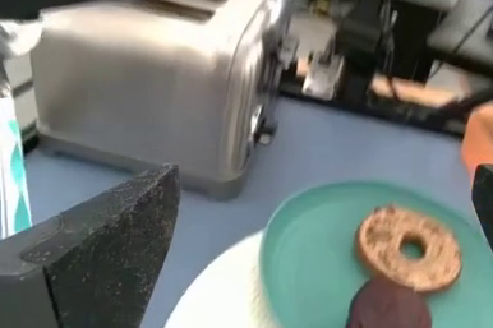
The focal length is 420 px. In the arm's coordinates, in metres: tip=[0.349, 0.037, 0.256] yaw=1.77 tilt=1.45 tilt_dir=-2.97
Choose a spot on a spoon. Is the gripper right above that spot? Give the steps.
Spoon: pixel (0, 38)
Where the gripper would land: below the picture
Offset right in the picture: about -0.139 m
Offset up in the picture: about 0.088 m
Picture right, in the arm's axes = (cos(yaw), sin(yaw)) = (cos(1.77), sin(1.77)) = (-0.198, 0.980)
Picture up, in the arm's axes = (-sin(yaw), cos(yaw)) = (-0.980, -0.198)
Move = offset right * picture right + offset up * picture up = -0.139 * (-0.198, 0.980) + 0.088 * (-0.980, -0.198) = (-0.059, -0.154) m
Target = tip + move = (0.349, 0.037) + (-0.059, -0.154) = (0.290, -0.117) m
Distance to move = sqrt((-0.059)^2 + (-0.154)^2) = 0.165 m
Lined up (within 0.02 m)? 0.165 >= 0.02, so no
